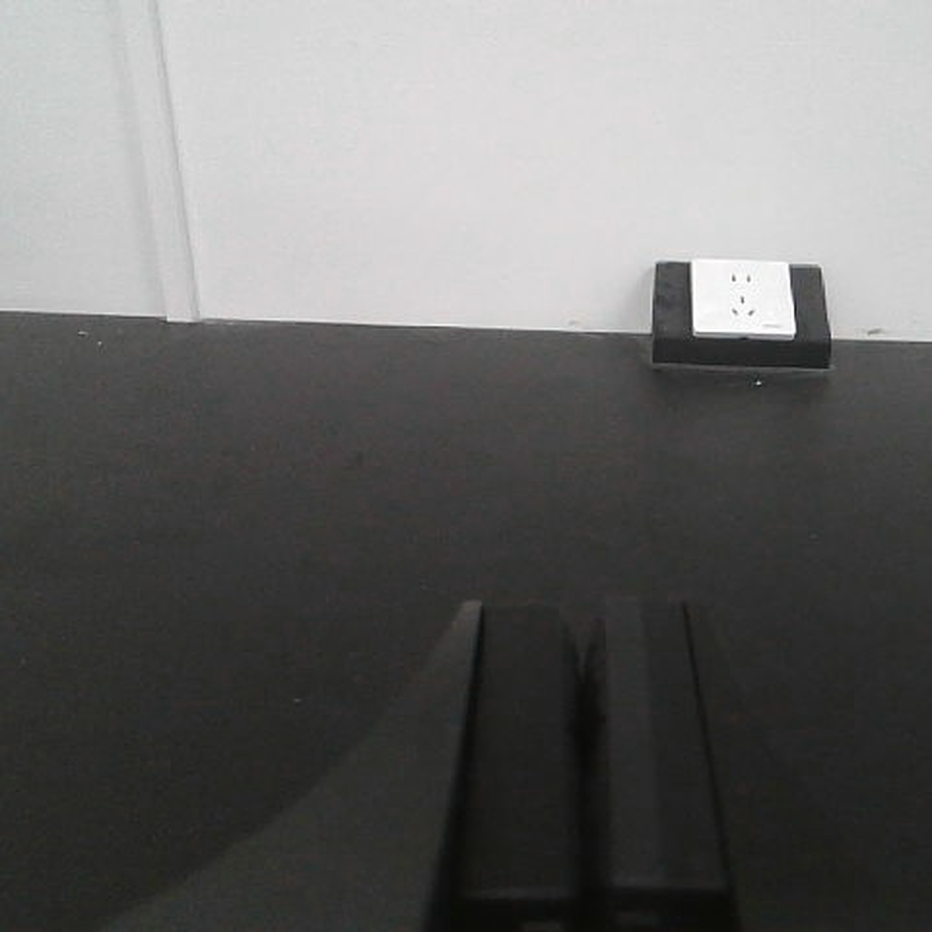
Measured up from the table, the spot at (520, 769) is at 192mm.
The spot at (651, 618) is 193mm above the table.
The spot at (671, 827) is 195mm above the table.
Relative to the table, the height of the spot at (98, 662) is 0mm.
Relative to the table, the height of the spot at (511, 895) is 193mm.
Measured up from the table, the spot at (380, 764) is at 194mm.
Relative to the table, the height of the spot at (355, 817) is 196mm.
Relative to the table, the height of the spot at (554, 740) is 192mm.
